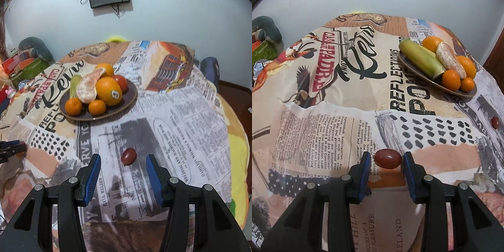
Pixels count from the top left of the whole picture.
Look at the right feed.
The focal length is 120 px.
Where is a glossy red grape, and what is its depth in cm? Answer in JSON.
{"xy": [387, 159], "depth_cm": 11.3}
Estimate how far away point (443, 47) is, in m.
0.183
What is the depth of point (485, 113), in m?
0.198
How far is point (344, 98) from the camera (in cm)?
15.9
